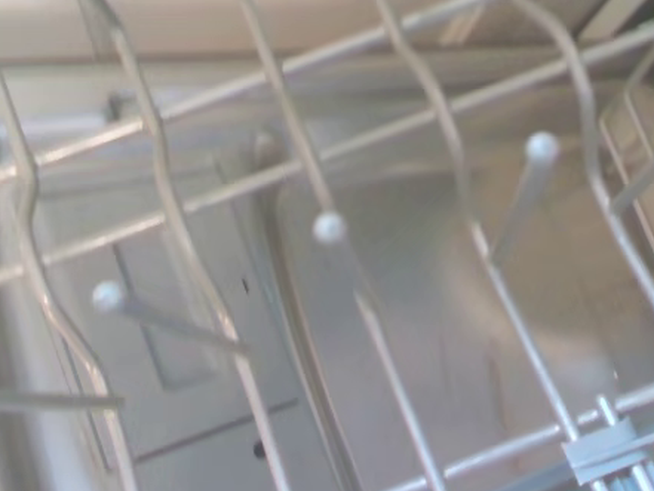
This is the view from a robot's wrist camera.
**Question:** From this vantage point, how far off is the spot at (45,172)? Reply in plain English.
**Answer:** From the viewpoint of this photo, the spot at (45,172) is 0.339 m away.

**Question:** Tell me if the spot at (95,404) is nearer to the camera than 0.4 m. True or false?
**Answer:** true

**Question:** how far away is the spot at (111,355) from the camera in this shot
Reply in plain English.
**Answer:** The distance from the camera to the spot at (111,355) is 0.314 m.

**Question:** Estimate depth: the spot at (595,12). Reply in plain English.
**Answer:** The spot at (595,12) has a depth from the camera of 0.630 m.

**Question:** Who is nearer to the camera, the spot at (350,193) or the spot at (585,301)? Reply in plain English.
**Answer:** Out of the spot at (350,193) and the spot at (585,301), closest to the camera is the spot at (350,193).

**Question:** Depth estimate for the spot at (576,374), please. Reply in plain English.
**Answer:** Along the camera's viewing axis, the spot at (576,374) is 0.492 m out.

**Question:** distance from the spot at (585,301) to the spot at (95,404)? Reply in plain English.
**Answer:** A string stretched from the spot at (585,301) to the spot at (95,404) would measure 0.358 m.

